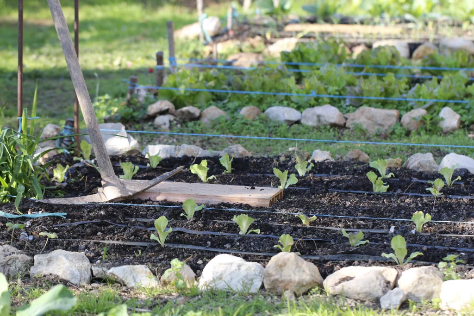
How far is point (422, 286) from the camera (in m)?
4.77
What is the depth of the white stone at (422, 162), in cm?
798.4
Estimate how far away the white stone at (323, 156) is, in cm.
853.1
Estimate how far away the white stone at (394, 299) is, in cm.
471.1
